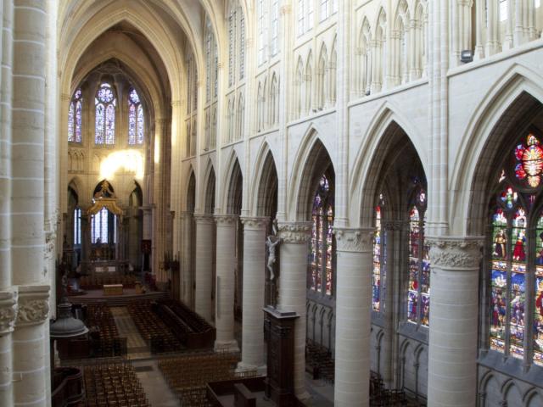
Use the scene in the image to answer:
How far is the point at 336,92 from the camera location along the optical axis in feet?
59.3

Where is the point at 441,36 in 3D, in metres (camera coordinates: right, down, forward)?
(3.81, -3.76, 12.94)

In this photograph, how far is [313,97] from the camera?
19609 mm

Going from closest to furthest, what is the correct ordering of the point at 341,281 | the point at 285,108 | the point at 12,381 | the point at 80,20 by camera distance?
the point at 12,381 → the point at 341,281 → the point at 285,108 → the point at 80,20

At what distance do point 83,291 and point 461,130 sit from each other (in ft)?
120

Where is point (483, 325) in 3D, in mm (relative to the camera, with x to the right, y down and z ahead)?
(6761, 3888, 18438)

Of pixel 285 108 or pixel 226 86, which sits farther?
pixel 226 86

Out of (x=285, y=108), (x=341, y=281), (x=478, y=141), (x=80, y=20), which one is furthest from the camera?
(x=80, y=20)

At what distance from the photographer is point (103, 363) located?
2681 cm

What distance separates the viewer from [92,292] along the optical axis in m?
44.0

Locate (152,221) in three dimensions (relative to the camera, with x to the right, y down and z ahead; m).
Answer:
(-10.07, 1.54, 48.75)

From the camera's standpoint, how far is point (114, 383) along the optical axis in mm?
21359

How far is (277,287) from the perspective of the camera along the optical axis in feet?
106

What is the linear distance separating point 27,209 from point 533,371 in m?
15.0

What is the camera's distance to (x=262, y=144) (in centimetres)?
2388

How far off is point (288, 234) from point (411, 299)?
5596 millimetres

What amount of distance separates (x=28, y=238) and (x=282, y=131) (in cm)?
1541

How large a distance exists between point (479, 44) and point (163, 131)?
3648 centimetres

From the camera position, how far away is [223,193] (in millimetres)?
28797

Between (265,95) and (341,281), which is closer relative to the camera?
(341,281)

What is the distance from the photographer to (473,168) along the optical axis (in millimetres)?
12359

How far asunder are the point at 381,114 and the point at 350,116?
5.32 feet

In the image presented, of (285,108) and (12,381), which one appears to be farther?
(285,108)
